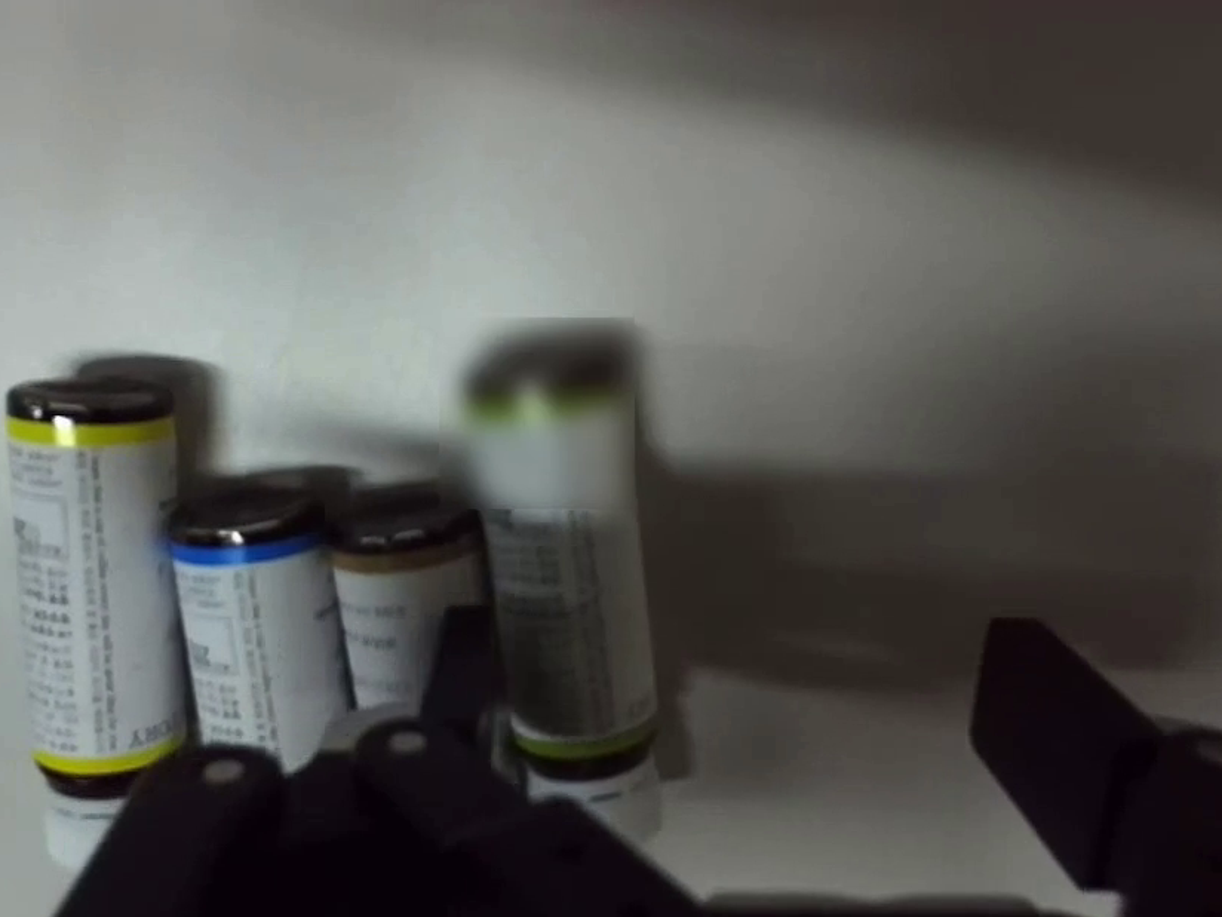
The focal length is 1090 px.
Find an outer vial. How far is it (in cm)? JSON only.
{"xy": [94, 432], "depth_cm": 15.8}
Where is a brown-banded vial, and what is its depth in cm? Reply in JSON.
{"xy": [410, 554], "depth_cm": 16.1}
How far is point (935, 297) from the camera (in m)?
0.164
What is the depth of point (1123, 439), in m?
0.169
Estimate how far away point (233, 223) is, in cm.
16.6
